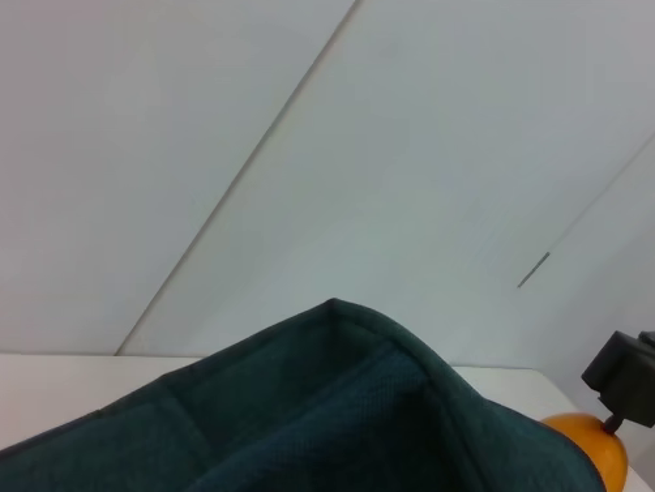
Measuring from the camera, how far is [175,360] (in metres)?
0.50

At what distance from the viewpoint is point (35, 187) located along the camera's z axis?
0.35 metres

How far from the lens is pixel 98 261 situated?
0.41 m

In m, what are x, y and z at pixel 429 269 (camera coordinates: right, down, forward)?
(0.078, 0.018, 0.602)

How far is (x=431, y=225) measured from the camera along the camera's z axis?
557mm

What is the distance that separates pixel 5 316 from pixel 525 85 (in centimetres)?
33.1

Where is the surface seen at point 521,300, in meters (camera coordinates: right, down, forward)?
(0.182, 0.052, 0.743)

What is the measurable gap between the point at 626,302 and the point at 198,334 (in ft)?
1.96

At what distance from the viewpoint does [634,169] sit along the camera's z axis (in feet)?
2.23

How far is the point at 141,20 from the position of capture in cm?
32.6

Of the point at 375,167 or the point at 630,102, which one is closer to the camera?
the point at 375,167

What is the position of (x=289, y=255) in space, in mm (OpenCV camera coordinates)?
(-24, 6, 489)

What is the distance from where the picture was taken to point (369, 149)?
1.510 feet

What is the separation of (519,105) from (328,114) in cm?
15.6

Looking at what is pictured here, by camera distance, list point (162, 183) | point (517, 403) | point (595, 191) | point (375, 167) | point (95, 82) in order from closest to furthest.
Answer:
point (95, 82), point (162, 183), point (375, 167), point (595, 191), point (517, 403)

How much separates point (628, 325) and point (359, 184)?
2.061 ft

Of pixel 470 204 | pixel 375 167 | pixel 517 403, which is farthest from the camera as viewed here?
pixel 517 403

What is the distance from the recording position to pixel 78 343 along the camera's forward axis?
44.4 centimetres

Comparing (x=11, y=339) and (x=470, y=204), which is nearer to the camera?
(x=11, y=339)

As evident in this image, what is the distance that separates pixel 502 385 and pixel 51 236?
1.784 feet

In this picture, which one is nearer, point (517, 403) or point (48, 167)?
point (48, 167)

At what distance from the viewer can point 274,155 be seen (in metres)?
0.42
